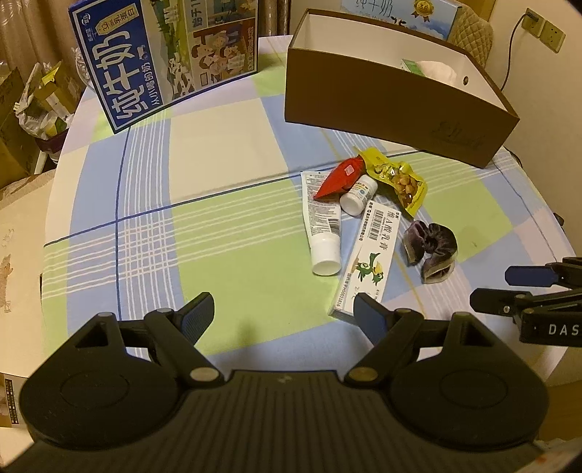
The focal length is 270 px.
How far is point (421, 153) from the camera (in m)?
0.360
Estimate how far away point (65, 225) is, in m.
0.270
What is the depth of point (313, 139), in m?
0.356
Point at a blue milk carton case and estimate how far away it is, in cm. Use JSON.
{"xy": [150, 55], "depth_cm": 29.1}
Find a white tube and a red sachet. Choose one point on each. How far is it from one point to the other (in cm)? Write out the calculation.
White tube: pixel (322, 215), depth ≈ 27.9 cm
Red sachet: pixel (344, 176), depth ≈ 27.9 cm
Gap in the image plane ≈ 4.9 cm
Depth gap = 27.9 − 27.9 = 0.0 cm
Total distance = √(gap in the image plane² + depth gap²) = √(4.9² + 0.0²) = 4.9 cm
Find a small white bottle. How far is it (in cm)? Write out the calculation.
Position in the image: (356, 199)
Edges: (351, 187), (367, 203)
Size in the image = √((367 − 351)² + (203 − 187)²) = 23 px
Real size ≈ 2.4 cm
Distance = focal length × real size ÷ size in the image = 270 × 2.4 ÷ 23 = 28.2 cm
